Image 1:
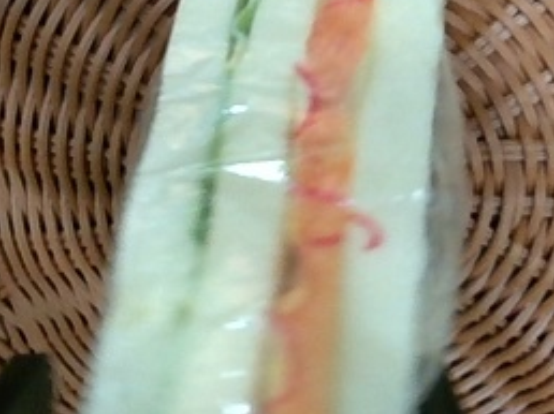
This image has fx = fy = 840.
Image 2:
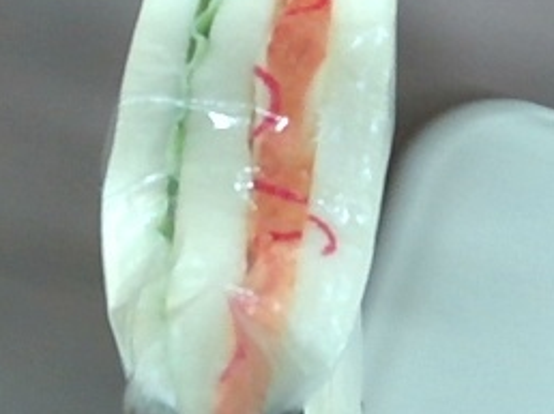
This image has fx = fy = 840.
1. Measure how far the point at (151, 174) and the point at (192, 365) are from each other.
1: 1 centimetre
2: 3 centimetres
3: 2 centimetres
2
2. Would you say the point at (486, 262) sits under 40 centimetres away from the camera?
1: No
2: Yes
2
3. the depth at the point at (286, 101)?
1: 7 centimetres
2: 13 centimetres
2
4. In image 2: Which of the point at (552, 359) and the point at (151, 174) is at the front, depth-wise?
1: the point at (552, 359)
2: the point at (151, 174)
2
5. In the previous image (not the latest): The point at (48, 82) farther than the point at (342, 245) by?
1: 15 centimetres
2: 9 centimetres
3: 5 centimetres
2
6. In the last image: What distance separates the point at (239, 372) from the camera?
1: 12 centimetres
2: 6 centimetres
1
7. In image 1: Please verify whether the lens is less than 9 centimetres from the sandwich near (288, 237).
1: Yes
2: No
2
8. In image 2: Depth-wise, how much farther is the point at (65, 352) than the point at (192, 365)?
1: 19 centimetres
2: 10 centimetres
1
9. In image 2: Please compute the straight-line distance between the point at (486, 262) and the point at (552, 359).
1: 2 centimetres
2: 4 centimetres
2
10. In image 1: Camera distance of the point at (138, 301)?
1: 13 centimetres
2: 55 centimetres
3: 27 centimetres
1
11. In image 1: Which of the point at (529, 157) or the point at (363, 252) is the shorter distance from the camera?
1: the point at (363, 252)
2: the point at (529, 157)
1
